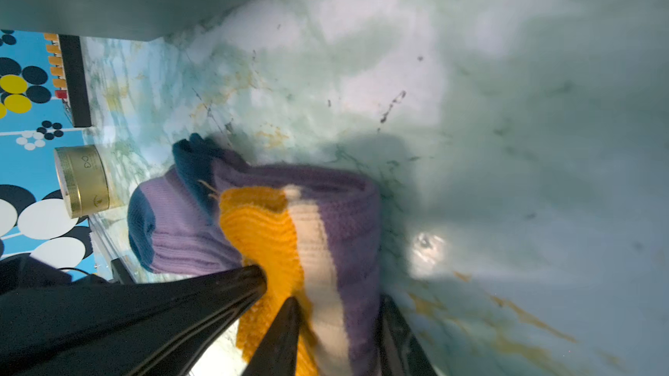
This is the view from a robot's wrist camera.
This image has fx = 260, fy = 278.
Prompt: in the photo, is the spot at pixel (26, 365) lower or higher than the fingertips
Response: lower

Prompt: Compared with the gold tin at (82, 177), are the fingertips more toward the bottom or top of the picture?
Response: bottom

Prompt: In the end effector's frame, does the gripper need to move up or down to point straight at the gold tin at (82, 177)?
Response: down

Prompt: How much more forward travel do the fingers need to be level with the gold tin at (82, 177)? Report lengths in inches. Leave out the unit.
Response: 9.9

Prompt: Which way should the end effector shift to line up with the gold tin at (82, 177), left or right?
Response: left

